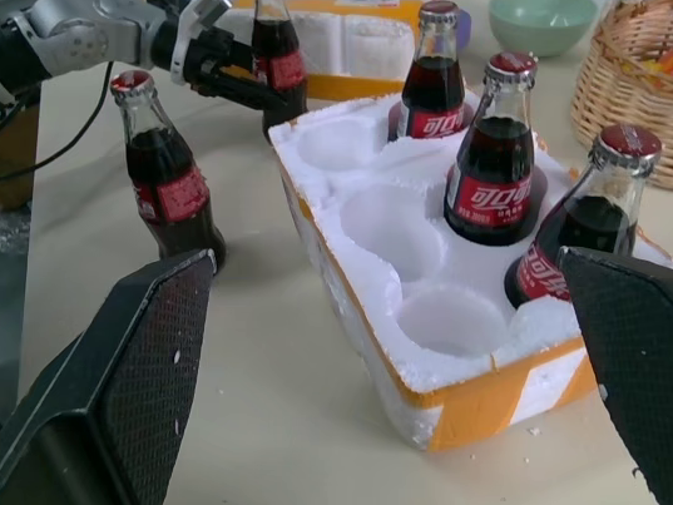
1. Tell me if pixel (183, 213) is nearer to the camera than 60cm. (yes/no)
Yes
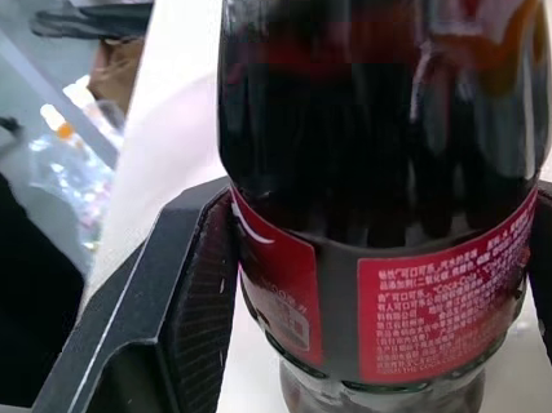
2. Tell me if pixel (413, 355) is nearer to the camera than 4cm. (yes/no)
No
